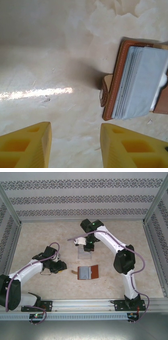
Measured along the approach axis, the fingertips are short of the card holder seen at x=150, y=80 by 11.4 centimeters.
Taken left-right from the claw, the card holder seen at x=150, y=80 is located 9.8 centimeters right.
